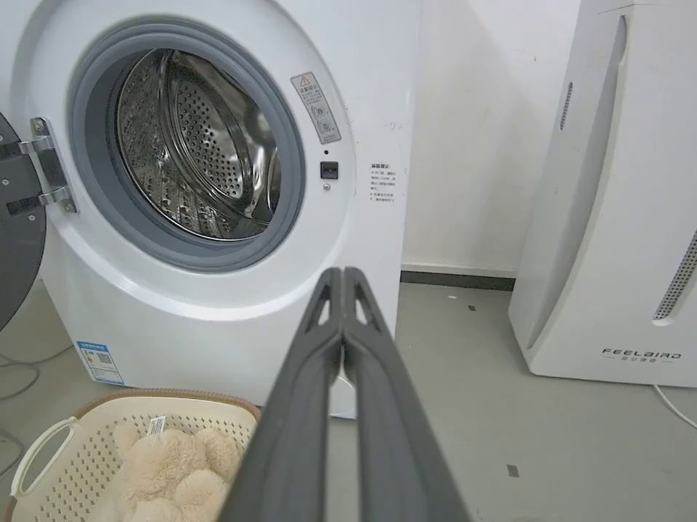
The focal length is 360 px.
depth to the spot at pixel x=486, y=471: 596 mm.
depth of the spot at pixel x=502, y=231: 964 mm.
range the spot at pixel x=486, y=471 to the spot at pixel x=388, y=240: 438 mm.
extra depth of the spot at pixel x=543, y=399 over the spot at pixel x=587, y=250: 128 mm.
